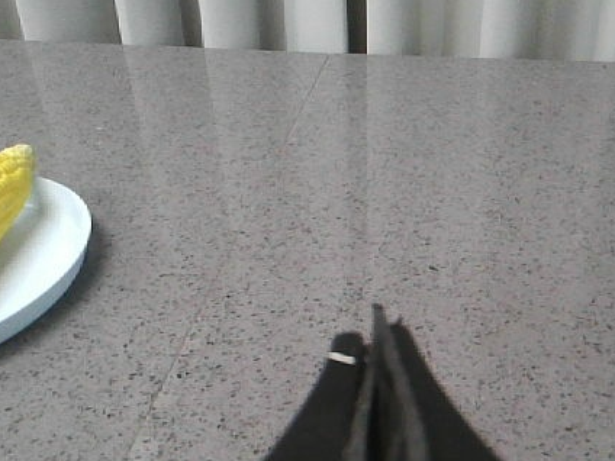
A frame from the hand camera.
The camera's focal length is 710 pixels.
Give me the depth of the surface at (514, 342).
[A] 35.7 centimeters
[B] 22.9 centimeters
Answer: [A]
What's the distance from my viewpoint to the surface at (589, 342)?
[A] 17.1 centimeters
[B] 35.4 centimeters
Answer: [B]
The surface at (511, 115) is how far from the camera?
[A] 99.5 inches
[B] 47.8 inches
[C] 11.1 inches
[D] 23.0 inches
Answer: [D]
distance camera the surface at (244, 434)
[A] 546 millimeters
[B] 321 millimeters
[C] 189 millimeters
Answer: [B]
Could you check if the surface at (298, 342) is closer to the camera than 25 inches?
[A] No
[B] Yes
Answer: [B]
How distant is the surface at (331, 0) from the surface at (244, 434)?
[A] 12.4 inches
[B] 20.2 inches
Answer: [B]
